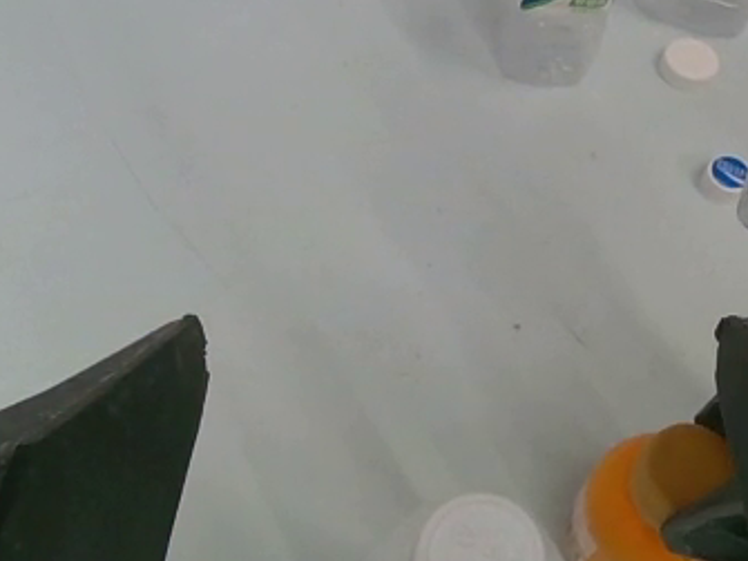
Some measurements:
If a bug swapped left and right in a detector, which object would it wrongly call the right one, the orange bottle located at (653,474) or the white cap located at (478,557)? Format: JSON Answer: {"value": "the white cap"}
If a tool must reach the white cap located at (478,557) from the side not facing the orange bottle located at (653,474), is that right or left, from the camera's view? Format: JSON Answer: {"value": "left"}
